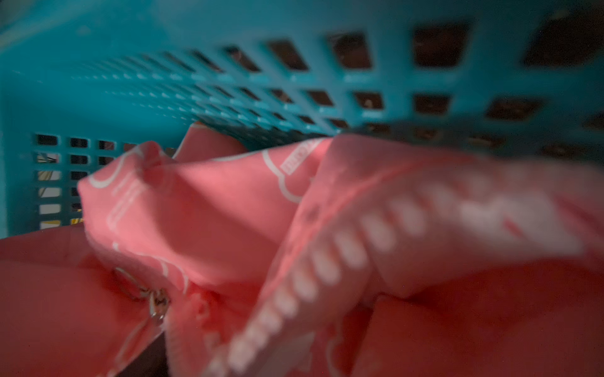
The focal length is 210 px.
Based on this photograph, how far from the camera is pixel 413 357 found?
0.059 metres

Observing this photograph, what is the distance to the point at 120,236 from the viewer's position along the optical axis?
0.325ft

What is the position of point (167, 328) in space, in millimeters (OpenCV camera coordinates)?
(-45, 46, 73)

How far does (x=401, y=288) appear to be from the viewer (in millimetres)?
69

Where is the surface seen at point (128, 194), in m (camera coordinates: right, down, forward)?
(-0.076, 0.004, 0.095)

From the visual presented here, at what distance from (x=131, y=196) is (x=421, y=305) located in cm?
12.2

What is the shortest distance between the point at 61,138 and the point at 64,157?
0.48 inches

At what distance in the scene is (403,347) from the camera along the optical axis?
0.199 ft

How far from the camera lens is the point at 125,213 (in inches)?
3.77

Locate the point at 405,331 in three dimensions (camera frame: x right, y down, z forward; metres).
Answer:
(0.033, 0.041, 0.063)

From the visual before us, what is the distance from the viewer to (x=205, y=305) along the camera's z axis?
0.289 feet

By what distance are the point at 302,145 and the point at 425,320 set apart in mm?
68

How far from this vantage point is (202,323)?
0.265ft

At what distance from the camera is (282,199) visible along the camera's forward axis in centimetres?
8.9

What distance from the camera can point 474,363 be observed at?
0.058 metres

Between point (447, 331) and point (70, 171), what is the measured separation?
0.230 metres
